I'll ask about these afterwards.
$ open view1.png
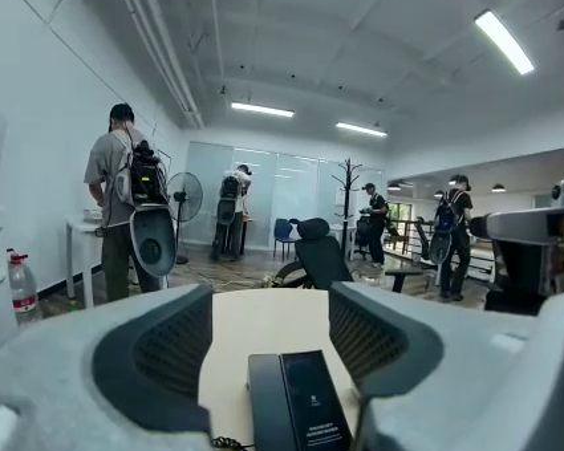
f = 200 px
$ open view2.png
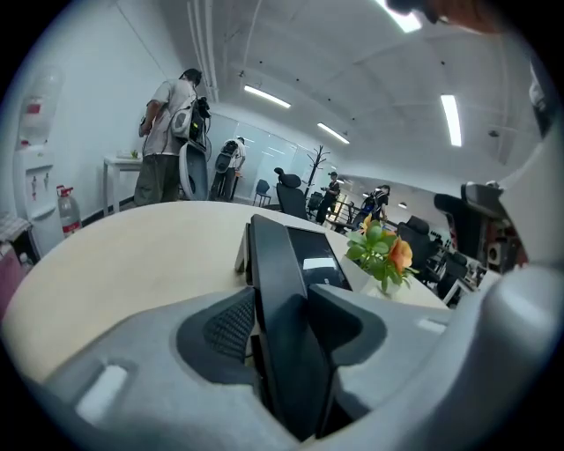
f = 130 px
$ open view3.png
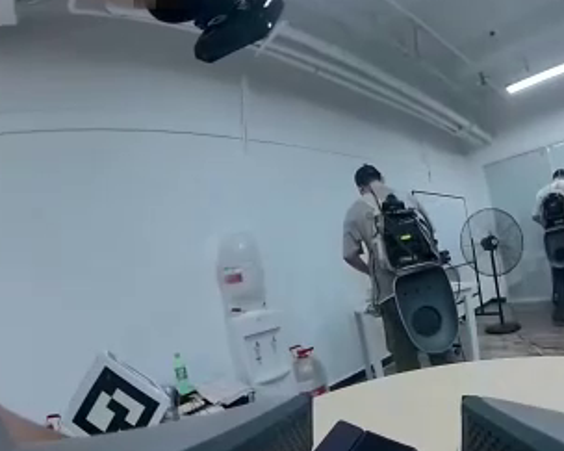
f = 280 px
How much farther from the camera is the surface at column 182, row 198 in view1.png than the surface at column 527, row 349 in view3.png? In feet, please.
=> 4.3 ft
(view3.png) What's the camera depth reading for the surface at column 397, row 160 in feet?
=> 10.1 ft
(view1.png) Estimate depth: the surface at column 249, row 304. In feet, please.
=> 2.1 ft
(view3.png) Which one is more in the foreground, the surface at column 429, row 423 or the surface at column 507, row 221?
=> the surface at column 429, row 423
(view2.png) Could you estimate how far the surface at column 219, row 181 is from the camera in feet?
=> 10.0 ft
